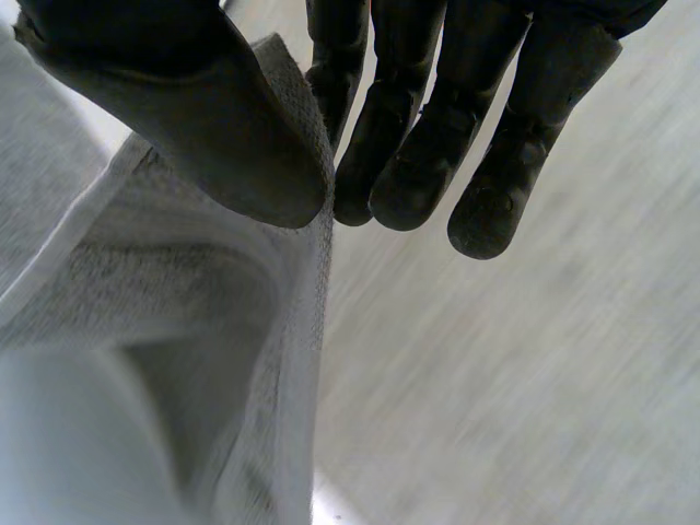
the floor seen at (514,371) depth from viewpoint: 46.6 cm
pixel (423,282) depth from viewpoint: 53.5 cm
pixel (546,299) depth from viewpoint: 46.4 cm
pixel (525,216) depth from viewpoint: 49.1 cm
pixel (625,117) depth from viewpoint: 46.0 cm
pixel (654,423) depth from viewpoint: 39.9 cm
